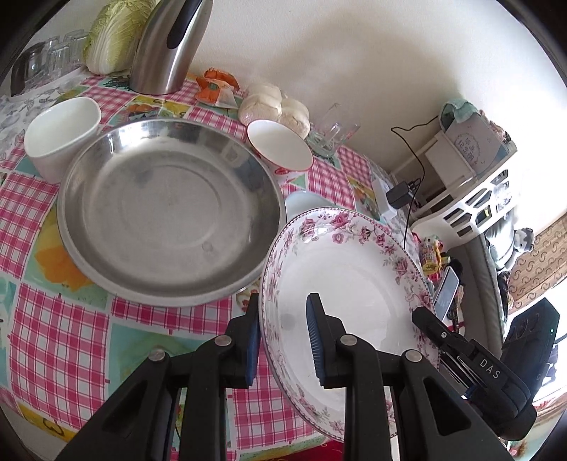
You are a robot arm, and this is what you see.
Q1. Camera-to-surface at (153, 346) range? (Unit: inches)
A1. 6.2

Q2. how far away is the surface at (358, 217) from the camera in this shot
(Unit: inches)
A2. 7.3

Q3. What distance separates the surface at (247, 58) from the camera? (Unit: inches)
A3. 15.9

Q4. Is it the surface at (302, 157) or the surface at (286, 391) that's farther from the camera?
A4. surface at (302, 157)

